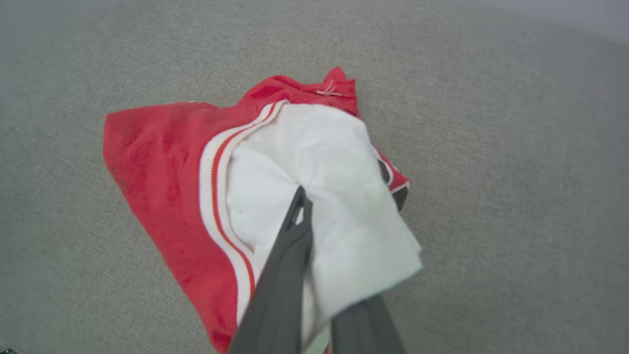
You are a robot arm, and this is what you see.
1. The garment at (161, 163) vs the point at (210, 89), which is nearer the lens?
That's the garment at (161, 163).
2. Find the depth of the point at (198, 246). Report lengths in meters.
It's about 0.136m away.
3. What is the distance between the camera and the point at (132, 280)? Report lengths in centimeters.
It's about 19.2cm away.
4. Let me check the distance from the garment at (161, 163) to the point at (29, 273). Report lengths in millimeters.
~195mm
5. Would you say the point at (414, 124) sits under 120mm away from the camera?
No.
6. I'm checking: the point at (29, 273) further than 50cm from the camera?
No.
